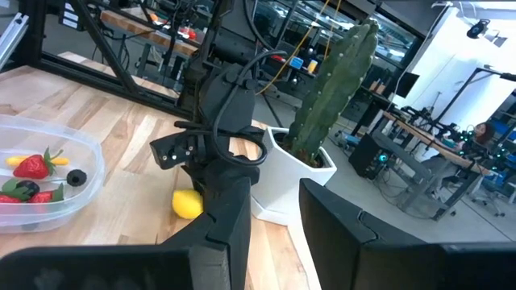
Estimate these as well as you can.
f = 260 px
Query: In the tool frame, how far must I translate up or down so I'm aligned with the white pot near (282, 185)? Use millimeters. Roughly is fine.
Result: Shift 168 millimeters down.
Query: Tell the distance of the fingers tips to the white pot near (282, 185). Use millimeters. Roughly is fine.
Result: Around 345 millimeters to the white pot near (282, 185).
